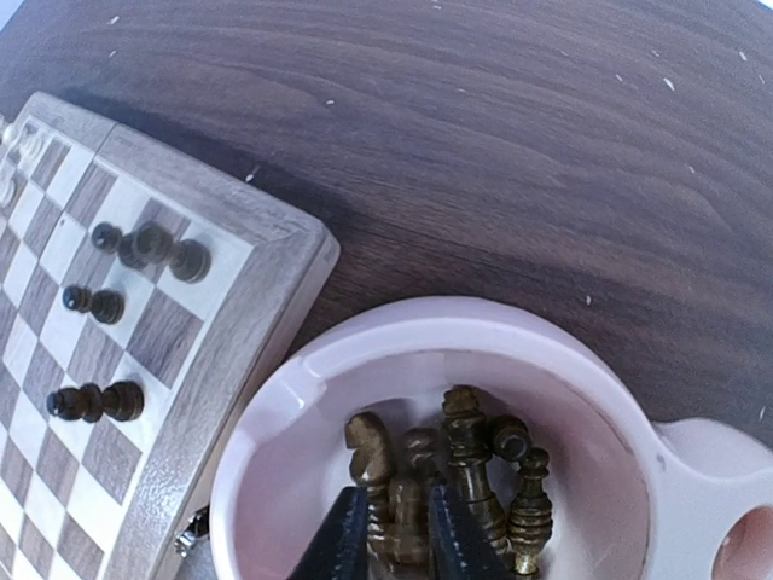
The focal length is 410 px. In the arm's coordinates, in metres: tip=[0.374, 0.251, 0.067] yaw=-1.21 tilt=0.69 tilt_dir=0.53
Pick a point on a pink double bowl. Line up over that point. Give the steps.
Pink double bowl: at (658, 502)
Where the gripper would land: (409, 485)
Offset right in the picture ~ 0.073 m
Offset up in the picture ~ -0.007 m
Picture right, in the arm's axes = (cos(yaw), sin(yaw)) = (cos(-1.21), sin(-1.21)) = (0.353, -0.936)
Picture up, in the arm's axes = (-sin(yaw), cos(yaw)) = (0.936, 0.353)
Move = offset right * picture right + offset up * picture up = 0.073 * (0.353, -0.936) + (-0.007) * (0.936, 0.353) = (0.019, -0.071) m
Target = tip + move = (0.374, 0.251) + (0.019, -0.071) = (0.393, 0.180) m
Length of the move = sqrt(0.019**2 + (-0.071)**2) = 0.073 m
Lined up before moving (within 0.02 m)? 0.073 >= 0.02, so no
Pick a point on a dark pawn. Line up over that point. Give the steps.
Dark pawn: at (105, 236)
Where the gripper would land: (409, 485)
Offset right in the picture ~ -0.108 m
Offset up in the picture ~ 0.081 m
Picture right, in the arm's axes = (cos(yaw), sin(yaw)) = (cos(-1.21), sin(-1.21)) = (0.353, -0.936)
Picture up, in the arm's axes = (-sin(yaw), cos(yaw)) = (0.936, 0.353)
Move = offset right * picture right + offset up * picture up = -0.108 * (0.353, -0.936) + 0.081 * (0.936, 0.353) = (0.038, 0.130) m
Target = tip + move = (0.374, 0.251) + (0.038, 0.130) = (0.412, 0.381) m
Length of the move = sqrt(0.038**2 + 0.130**2) = 0.135 m
Lined up before moving (within 0.02 m)? 0.135 >= 0.02, so no
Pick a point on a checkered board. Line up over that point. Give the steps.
Checkered board: at (70, 476)
Where the gripper would land: (409, 485)
Offset right in the picture ~ -0.156 m
Offset up in the picture ~ -0.019 m, after correcting for the viewing angle (in raw pixels, the point is above the landing spot)
Picture right, in the arm's axes = (cos(yaw), sin(yaw)) = (cos(-1.21), sin(-1.21)) = (0.353, -0.936)
Picture up, in the arm's axes = (-sin(yaw), cos(yaw)) = (0.936, 0.353)
Move = offset right * picture right + offset up * picture up = -0.156 * (0.353, -0.936) + (-0.019) * (0.936, 0.353) = (-0.073, 0.139) m
Target = tip + move = (0.374, 0.251) + (-0.073, 0.139) = (0.301, 0.390) m
Length of the move = sqrt((-0.073)**2 + 0.139**2) = 0.157 m
Lined up before moving (within 0.02 m)? 0.157 >= 0.02, so no
